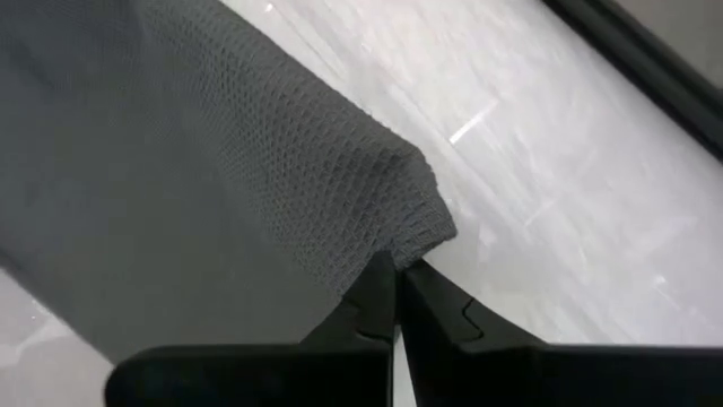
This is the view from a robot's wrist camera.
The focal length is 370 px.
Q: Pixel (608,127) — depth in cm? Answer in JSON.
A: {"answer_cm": 24.7}
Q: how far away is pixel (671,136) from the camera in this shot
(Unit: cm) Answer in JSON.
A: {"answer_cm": 23.8}
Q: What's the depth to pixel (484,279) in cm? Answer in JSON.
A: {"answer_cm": 25.6}
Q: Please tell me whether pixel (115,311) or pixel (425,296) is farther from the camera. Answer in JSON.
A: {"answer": "pixel (115,311)"}
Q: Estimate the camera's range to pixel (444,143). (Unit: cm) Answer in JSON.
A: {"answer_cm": 27.1}
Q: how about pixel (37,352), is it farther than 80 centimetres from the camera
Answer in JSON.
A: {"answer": false}
